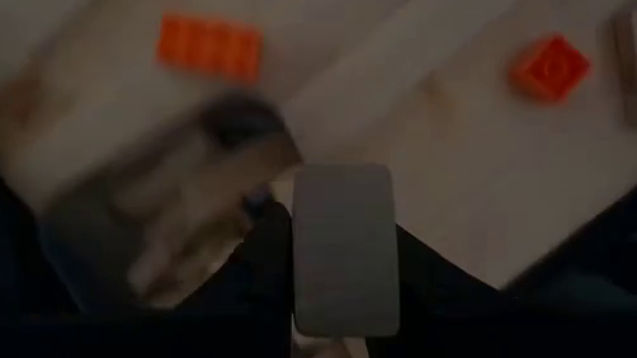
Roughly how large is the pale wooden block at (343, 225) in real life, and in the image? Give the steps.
Physical size ≈ 3.1 cm
Edges: (341, 164), (348, 337)
Size in pixels = √((348 − 341)² + (337 − 164)²) = 173 px
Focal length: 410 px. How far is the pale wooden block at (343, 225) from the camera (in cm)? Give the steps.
Distance = focal length × physical size / size in pixels = 410 × 3.1 / 173 = 7.3 cm
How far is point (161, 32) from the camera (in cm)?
26.1
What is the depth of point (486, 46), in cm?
27.4
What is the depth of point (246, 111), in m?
0.264
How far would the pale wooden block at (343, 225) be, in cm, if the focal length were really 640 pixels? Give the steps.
Distance = focal length × physical size / size in pixels = 640 × 3.1 / 173 = 11.5 cm
